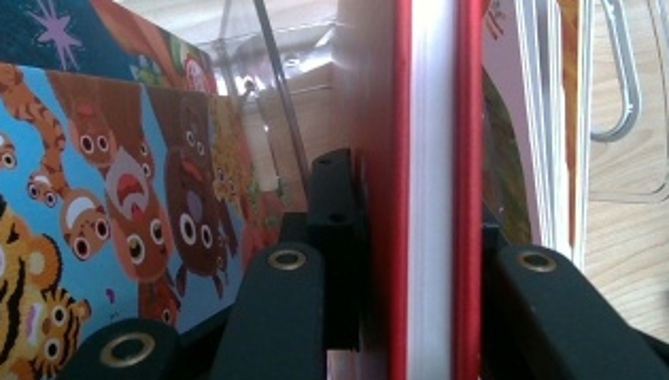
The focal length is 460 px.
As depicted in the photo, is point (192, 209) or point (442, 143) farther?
point (192, 209)

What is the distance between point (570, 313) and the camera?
63 mm

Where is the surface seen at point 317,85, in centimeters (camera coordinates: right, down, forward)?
(-1.1, -6.9, 30.4)

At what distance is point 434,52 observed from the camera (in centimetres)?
6.5

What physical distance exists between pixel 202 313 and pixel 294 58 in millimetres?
189

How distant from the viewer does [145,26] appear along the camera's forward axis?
18.7 centimetres

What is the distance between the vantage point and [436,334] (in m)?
0.065

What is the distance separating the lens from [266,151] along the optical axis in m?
0.289

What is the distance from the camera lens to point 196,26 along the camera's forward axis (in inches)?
11.00

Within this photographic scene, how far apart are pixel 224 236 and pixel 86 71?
0.292 ft

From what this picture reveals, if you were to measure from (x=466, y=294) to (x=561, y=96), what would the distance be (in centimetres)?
16.3

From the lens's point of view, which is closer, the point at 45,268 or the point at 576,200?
the point at 45,268

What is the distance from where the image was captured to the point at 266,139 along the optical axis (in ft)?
0.951

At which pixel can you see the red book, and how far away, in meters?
(432, 88), 0.065 meters

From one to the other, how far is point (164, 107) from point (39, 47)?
54mm

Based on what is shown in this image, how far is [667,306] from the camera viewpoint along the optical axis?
0.397 metres

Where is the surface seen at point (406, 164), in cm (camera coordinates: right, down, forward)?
(1.0, -0.4, 6.4)

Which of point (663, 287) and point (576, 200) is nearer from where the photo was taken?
point (576, 200)
